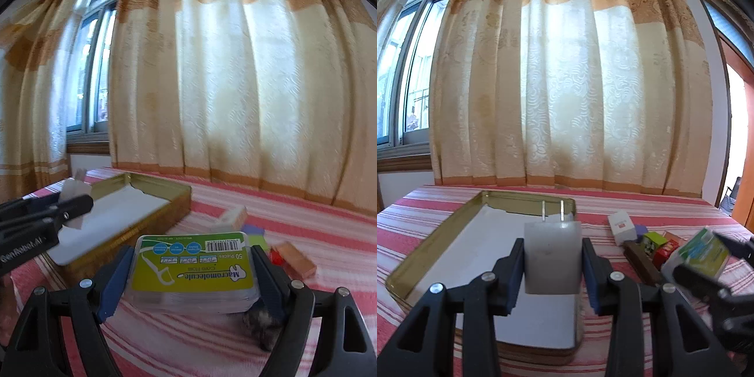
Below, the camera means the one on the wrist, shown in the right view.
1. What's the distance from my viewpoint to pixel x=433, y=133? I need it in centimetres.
44.5 centimetres
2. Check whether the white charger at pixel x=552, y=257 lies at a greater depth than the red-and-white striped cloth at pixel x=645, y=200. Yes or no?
No
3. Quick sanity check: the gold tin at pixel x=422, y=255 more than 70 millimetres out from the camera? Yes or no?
Yes
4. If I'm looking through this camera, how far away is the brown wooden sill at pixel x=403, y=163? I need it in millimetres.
499 millimetres
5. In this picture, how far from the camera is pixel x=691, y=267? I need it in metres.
0.099 metres
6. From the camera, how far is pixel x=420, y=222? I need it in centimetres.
27.7 centimetres
